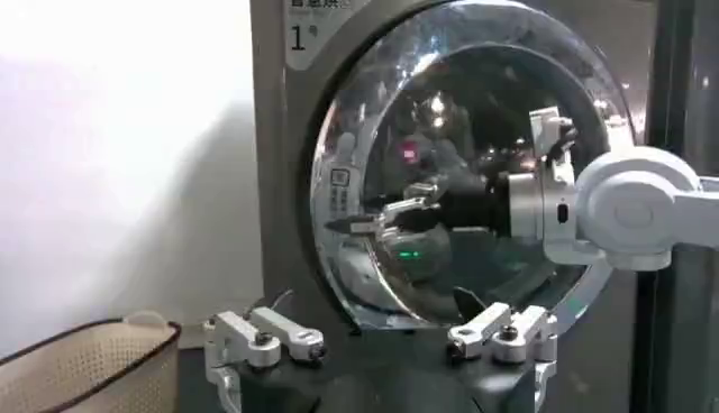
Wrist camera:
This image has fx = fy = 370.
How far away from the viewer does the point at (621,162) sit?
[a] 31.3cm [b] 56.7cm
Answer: a
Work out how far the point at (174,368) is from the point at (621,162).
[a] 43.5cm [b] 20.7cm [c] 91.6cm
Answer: c
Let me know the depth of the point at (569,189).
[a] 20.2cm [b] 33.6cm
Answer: b
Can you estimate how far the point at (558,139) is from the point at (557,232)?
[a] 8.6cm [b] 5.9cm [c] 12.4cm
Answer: a
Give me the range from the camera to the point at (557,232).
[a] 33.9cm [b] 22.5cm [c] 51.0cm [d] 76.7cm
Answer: a
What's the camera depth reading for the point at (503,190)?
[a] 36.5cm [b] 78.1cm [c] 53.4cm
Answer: a
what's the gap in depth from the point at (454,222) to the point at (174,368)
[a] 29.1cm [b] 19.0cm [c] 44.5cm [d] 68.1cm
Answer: c
